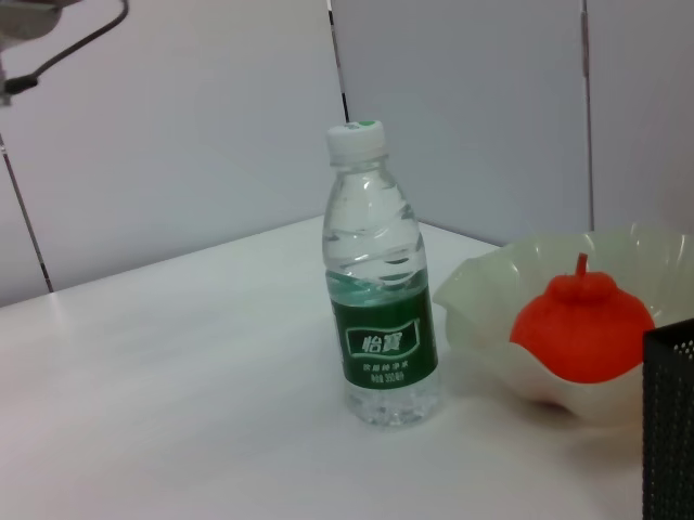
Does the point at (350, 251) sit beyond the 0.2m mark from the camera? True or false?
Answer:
True.
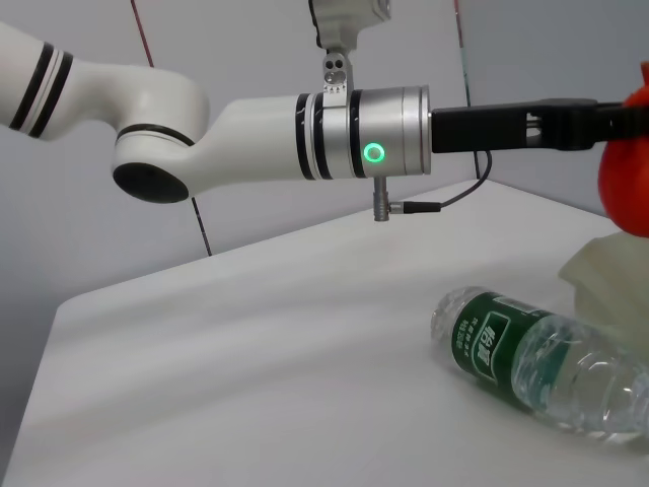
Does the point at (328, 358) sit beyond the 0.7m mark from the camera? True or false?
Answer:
False.
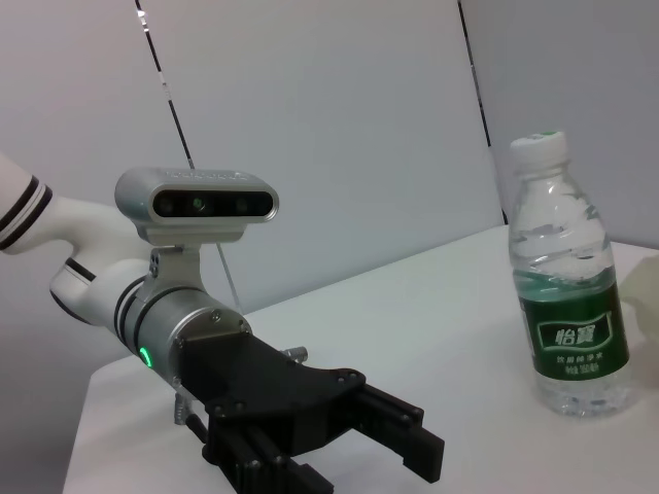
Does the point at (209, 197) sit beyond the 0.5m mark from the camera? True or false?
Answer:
False.
